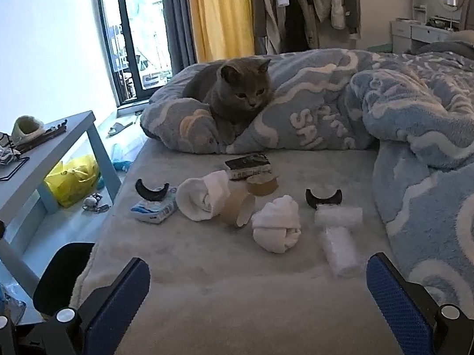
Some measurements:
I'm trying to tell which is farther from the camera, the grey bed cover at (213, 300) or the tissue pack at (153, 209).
The tissue pack.

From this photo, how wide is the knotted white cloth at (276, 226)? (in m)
About 0.055 m.

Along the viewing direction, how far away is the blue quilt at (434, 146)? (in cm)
About 28.0 cm.

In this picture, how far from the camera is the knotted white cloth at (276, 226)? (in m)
About 0.288 m.

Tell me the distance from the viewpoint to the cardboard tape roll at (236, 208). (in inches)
About 12.7 in.

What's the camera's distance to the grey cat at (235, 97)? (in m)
About 0.488 m.

